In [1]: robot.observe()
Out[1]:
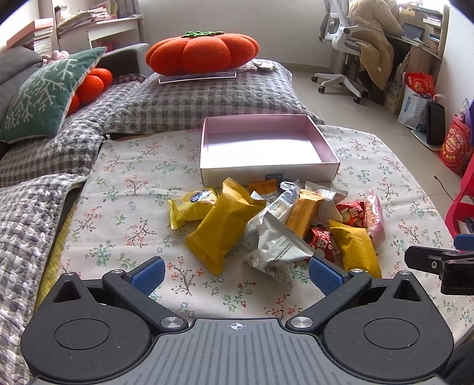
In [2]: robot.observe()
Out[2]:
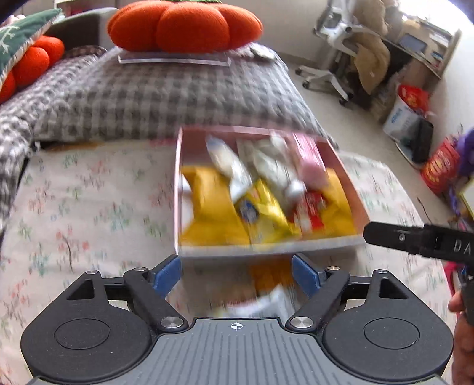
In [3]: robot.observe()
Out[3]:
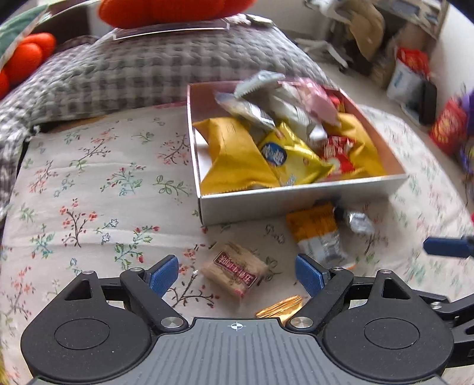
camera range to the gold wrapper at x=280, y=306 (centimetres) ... 17.4
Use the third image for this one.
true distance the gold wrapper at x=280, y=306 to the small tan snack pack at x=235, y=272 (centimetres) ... 5.2
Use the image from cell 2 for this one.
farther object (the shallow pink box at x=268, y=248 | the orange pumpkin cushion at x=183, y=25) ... orange pumpkin cushion
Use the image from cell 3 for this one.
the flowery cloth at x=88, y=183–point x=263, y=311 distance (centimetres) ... 23.1
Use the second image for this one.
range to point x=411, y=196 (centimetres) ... 98.6
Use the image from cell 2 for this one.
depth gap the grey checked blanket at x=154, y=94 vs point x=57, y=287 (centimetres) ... 13.4
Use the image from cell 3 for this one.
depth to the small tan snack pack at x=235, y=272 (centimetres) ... 16.9
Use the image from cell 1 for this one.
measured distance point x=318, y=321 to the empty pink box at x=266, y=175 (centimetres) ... 33.1
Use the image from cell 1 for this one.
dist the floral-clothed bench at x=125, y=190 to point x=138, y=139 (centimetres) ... 17.9
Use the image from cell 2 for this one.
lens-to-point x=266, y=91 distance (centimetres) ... 37.0
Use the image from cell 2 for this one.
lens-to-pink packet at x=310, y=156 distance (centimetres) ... 27.8
